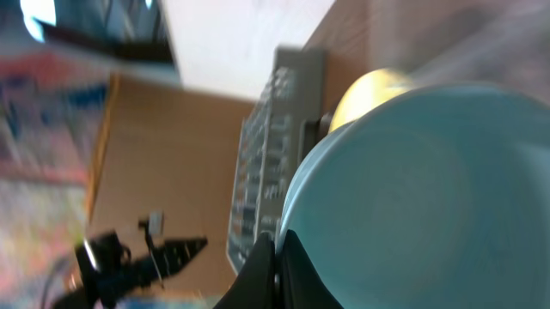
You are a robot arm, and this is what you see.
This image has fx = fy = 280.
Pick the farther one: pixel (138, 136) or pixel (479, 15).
pixel (138, 136)
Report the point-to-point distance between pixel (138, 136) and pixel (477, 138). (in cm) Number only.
113.9
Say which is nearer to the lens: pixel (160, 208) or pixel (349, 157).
pixel (349, 157)
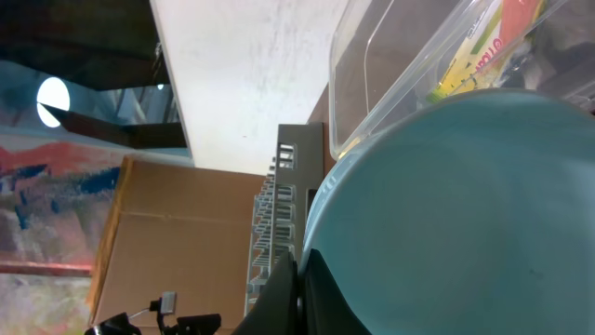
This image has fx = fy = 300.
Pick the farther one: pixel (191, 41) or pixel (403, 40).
pixel (191, 41)
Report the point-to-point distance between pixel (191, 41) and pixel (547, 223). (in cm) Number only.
62.6
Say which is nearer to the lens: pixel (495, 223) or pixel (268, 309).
pixel (268, 309)
